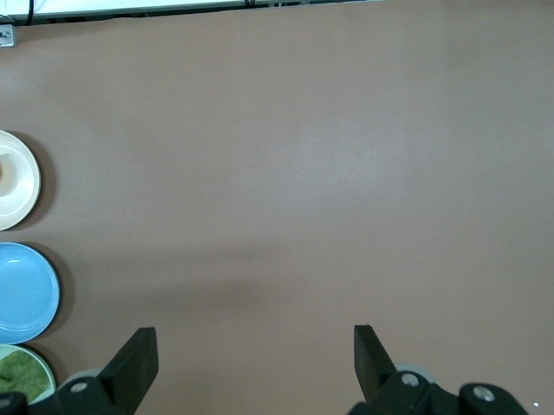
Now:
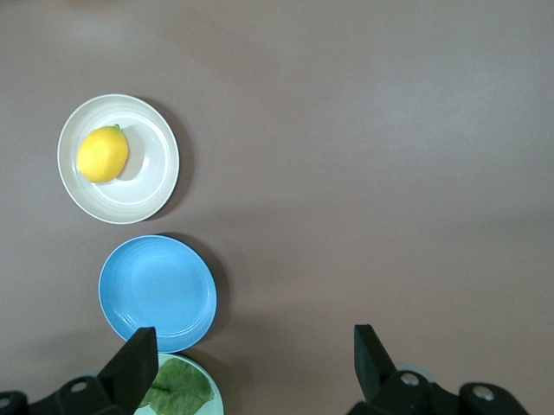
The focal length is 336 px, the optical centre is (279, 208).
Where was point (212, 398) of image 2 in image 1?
[49, 386]
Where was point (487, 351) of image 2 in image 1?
[272, 354]
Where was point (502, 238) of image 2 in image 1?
[283, 265]
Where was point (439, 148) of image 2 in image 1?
[239, 193]
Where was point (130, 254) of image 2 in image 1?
out of view
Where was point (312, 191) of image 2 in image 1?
[145, 218]
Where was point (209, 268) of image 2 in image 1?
[58, 273]
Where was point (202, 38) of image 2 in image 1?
[71, 94]
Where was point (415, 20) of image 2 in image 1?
[226, 100]
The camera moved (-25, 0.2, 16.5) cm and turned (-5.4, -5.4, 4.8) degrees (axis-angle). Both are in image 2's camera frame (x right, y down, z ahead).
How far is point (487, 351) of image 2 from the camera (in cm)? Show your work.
Same point in image 1: (272, 354)
Lens distortion: small
Corrected for the turn = (272, 354) rotated by (5.4, 5.4, -4.8) degrees = (314, 317)
Disparity in x = 314 − 487 = -173 px
Pixels from centre = 314 − 279 = 35 px
Depth = (focal length × move right − pixels from centre × move ahead) / disparity = (336 × (-25) − 35 × 16.5) / (-173) = (-8400 − 577.5) / (-173) = -8977.5 / (-173) = 51.9 cm
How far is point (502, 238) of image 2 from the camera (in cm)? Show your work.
Same point in image 1: (283, 265)
Lens distortion: small
Corrected for the turn = (283, 265) rotated by (5.4, 5.4, -4.8) degrees = (318, 231)
Disparity in x = 318 − 502 = -184 px
Pixels from centre = 318 − 279 = 39 px
Depth = (focal length × move right − pixels from centre × move ahead) / disparity = (336 × (-25) − 39 × 16.5) / (-184) = (-8400 − 643.5) / (-184) = -9043.5 / (-184) = 49.1 cm
